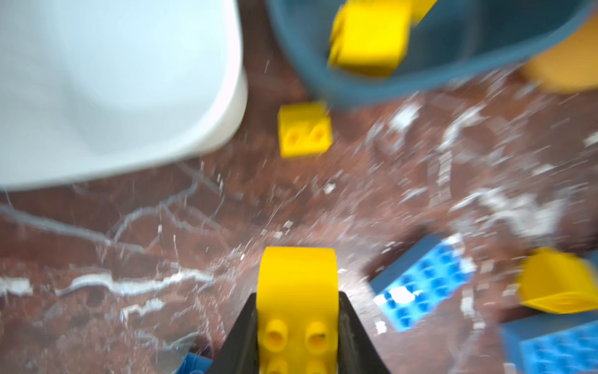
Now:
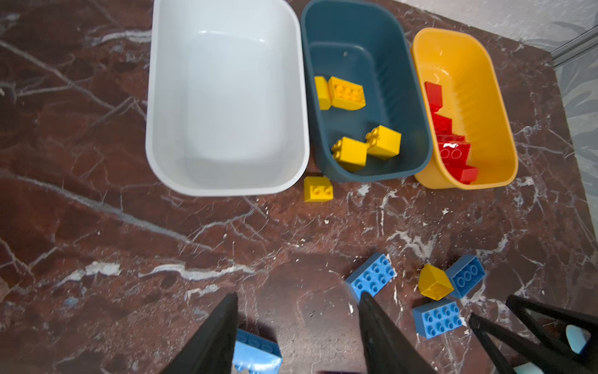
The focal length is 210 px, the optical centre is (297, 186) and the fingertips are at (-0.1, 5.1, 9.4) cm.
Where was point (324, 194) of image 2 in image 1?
[309, 138]
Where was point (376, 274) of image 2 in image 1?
[428, 279]
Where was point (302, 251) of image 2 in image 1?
[288, 242]
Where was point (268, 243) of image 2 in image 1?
[230, 234]
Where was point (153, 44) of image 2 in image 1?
out of view
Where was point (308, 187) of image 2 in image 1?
[280, 128]
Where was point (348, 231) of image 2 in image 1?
[372, 200]
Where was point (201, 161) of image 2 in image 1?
[97, 113]
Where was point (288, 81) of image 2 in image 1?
out of view
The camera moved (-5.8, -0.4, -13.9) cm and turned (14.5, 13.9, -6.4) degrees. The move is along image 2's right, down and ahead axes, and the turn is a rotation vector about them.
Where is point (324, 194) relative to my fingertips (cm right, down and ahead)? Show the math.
Match in image 1: (309, 138)
Lens distortion: small
Corrected for the turn = (309, 138) rotated by (-14.5, -13.9, 6.4) degrees = (260, 191)
Disparity in x = 260 - 324 = -64 px
Pixels from centre = 260 - 297 = -37 px
Depth = (focal length * move right - pixels from centre * move ahead) / disparity = (210 * (-5.8) - (-37) * (-13.9)) / (-64) = (-1218 - 514.3) / (-64) = -1732.3 / (-64) = 27.1 cm
Right of the camera = (x - centre x) * depth / focal length = (324 - 297) * 27.1 / 210 = 3.5 cm
Down from the camera = (y - centre y) * depth / focal length = (194 - 186) * 27.1 / 210 = 1.0 cm
From the fingertips = (right, down, depth) - fingertips = (3.5, 1.0, 27.1) - (-0.1, 5.1, 9.4) = (3.6, -4.1, 17.7) cm
Between the fingers? no
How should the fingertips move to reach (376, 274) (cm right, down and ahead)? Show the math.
Match in image 1: (428, 279)
Lens distortion: small
Corrected for the turn = (428, 279) rotated by (-14.5, -13.9, 6.4) degrees = (366, 349)
Disparity in y = 349 - 274 = 75 px
Pixels from centre = 349 - 186 = 163 px
Depth = (focal length * move down - pixels from centre * move ahead) / disparity = (210 * (-0.4) - 163 * (-13.9)) / 75 = (-84 - (-2265.7)) / 75 = 2181.7 / 75 = 29.1 cm
Right of the camera ≈ 11.0 cm
Down from the camera ≈ 11.4 cm
From the fingertips = (right, down, depth) - fingertips = (11.0, 11.4, 29.1) - (-0.1, 5.1, 9.4) = (11.1, 6.3, 19.7) cm
Between the fingers? no
